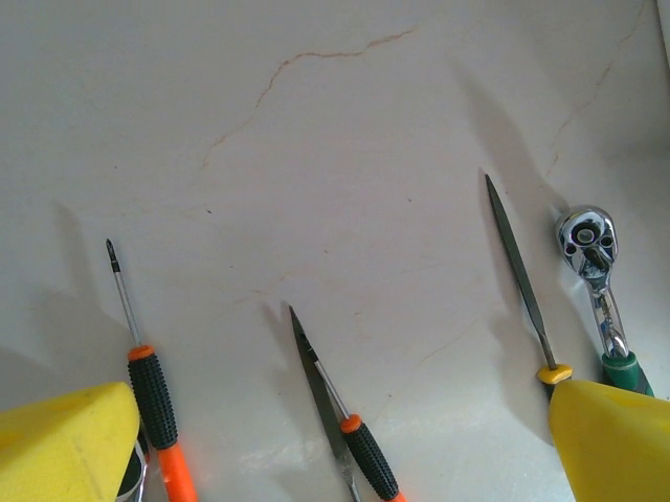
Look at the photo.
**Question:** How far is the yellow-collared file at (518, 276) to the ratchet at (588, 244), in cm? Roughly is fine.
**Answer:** About 4 cm.

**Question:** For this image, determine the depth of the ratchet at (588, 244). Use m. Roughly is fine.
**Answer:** About 0.22 m.

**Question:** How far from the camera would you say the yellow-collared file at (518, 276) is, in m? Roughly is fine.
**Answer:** About 0.23 m.

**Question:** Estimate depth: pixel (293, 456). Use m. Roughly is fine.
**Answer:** About 0.20 m.

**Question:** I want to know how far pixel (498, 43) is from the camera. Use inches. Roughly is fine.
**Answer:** About 9 in.

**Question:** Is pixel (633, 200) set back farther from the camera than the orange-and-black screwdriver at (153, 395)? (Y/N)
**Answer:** Y.

